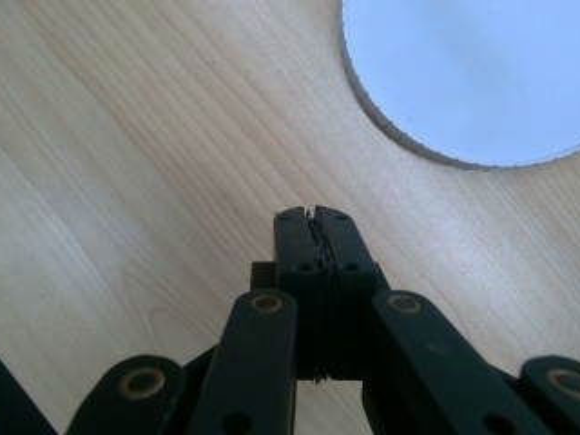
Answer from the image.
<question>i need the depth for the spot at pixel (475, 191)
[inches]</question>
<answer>Roughly 8.7 in</answer>
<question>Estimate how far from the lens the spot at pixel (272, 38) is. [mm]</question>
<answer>Roughly 227 mm</answer>
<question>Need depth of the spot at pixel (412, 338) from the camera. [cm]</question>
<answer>Roughly 6.3 cm</answer>
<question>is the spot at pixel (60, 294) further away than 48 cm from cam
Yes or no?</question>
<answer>No</answer>
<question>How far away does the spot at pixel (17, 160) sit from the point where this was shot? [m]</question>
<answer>Roughly 0.237 m</answer>
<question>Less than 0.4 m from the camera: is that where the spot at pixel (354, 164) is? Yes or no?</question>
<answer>Yes</answer>
